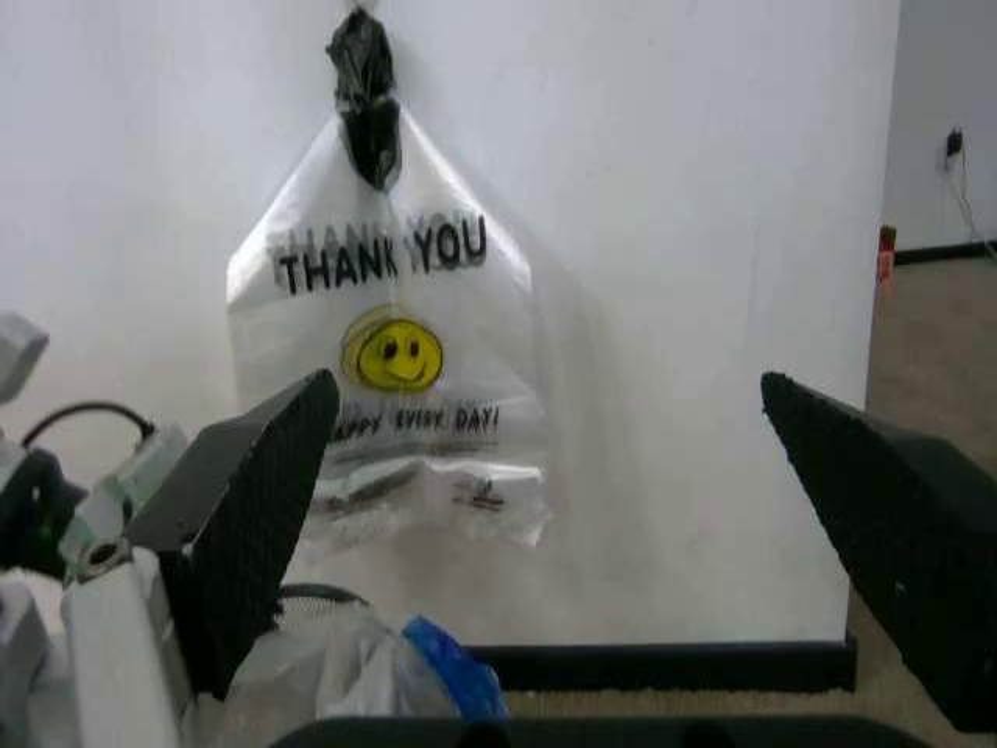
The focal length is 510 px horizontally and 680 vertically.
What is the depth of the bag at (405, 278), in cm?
51.5
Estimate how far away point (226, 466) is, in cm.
8.4
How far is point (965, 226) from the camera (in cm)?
208.0
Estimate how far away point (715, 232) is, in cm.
52.0
